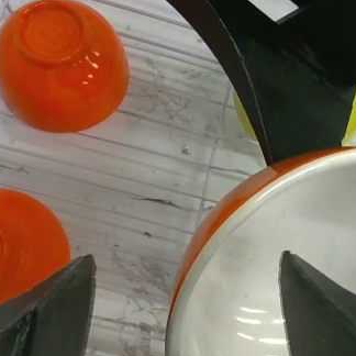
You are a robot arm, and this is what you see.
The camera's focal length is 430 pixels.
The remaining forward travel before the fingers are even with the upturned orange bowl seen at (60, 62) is 19.9 centimetres.
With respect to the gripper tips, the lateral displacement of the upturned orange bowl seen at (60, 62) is 9.1 centimetres left.
